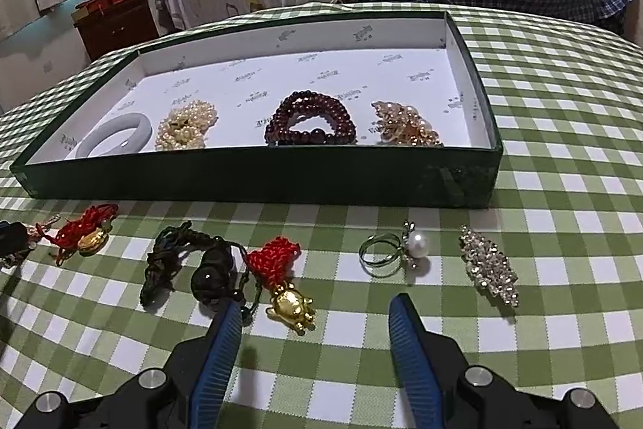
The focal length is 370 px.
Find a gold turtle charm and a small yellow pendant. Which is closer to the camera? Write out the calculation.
Gold turtle charm: pixel (289, 307), depth ≈ 14.0 cm
Small yellow pendant: pixel (91, 241), depth ≈ 18.6 cm
Depths: 14.0 < 18.6
Answer: gold turtle charm
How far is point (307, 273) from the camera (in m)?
0.156
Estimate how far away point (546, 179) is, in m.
0.170
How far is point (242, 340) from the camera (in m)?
0.138
